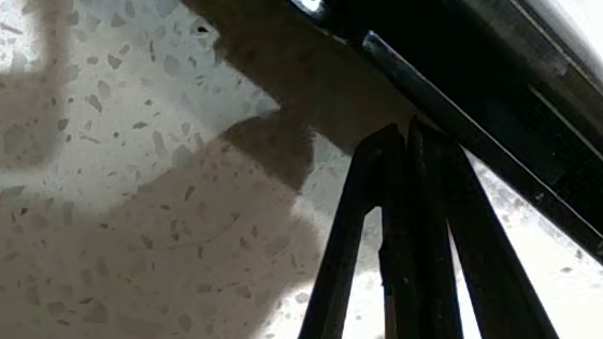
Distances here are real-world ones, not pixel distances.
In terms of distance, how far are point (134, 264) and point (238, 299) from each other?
2.7cm

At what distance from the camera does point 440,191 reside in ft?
0.374

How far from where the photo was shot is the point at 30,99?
0.507 ft

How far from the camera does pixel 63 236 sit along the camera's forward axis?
6.47 inches

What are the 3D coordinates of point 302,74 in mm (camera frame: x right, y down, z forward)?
(1, -22, 164)

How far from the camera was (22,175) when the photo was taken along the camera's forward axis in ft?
0.521

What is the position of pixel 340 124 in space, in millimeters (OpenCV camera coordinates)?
(10, -11, 169)

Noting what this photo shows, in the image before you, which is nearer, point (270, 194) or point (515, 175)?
point (515, 175)

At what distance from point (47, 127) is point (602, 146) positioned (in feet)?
0.374

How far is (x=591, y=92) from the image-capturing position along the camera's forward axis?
114 mm

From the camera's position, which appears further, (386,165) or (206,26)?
(206,26)

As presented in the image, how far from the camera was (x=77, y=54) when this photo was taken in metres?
0.154

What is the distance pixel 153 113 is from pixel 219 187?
2.3cm

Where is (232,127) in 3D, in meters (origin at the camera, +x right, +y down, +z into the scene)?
(-0.016, -0.010, 0.165)

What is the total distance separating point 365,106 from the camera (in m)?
0.169

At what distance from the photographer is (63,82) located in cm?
15.5

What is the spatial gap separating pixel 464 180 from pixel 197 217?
0.247 feet

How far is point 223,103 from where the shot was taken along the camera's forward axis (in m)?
0.163

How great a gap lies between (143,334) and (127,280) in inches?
0.59

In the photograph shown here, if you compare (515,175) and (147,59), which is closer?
(515,175)
